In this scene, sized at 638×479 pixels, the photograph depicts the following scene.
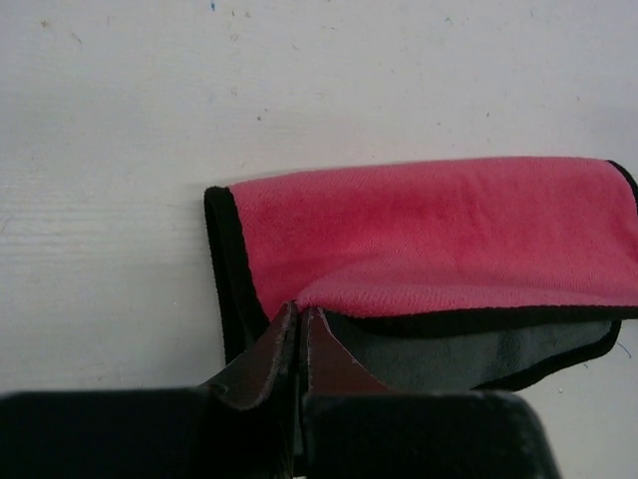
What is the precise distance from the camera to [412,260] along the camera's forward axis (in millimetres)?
211

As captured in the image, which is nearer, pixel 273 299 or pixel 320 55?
pixel 273 299

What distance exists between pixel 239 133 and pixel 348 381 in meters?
0.16

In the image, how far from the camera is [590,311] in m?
0.24

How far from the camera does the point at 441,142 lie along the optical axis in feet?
0.81

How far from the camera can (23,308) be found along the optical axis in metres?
0.16

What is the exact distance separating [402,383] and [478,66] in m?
0.22

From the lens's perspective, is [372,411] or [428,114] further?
[428,114]

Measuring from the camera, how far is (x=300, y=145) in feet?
0.69

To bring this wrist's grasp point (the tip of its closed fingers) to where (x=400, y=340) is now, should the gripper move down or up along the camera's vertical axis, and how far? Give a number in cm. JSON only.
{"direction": "down", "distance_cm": 2.8}

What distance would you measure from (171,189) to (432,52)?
18.8 cm

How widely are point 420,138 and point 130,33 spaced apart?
16.7cm

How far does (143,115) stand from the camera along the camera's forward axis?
18.2cm

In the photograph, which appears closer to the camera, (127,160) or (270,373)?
(270,373)

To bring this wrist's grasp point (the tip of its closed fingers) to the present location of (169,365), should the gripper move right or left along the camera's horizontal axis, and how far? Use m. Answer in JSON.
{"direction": "left", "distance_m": 0.062}

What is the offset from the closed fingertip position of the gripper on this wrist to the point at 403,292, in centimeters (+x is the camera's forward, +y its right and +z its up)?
(3.2, 4.4, 0.1)

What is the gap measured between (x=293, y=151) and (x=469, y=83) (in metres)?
0.14

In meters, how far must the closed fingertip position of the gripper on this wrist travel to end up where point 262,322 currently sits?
0.04

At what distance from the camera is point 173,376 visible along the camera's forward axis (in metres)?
0.17

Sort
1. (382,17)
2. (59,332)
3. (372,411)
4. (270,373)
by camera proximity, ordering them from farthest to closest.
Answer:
(382,17)
(59,332)
(270,373)
(372,411)

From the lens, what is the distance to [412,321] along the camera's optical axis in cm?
19.3

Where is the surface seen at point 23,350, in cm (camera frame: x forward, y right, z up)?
(15.5, -12.2, -4.4)

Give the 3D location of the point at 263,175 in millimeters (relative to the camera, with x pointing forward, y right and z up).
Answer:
(201, -32, 35)

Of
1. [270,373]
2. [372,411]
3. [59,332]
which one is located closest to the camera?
[372,411]

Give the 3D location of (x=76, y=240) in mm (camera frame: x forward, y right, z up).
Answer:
(166, -108, 1)

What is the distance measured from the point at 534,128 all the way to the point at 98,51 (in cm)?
27.9

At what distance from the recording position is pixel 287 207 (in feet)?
0.62
